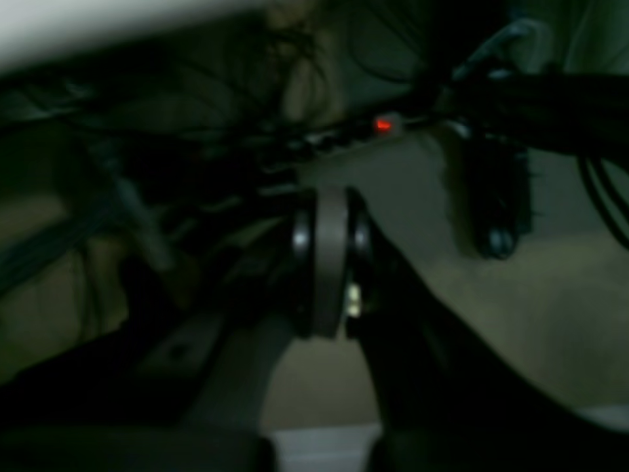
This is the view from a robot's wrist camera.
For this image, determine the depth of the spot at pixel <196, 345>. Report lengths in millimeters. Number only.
63

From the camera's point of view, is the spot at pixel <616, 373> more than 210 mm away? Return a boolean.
True

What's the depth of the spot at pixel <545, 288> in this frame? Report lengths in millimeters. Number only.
283

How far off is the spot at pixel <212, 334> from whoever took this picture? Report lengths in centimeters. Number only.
6.5

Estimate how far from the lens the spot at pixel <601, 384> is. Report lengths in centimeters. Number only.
30.6

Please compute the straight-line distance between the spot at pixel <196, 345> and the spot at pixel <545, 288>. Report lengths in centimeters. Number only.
30.5

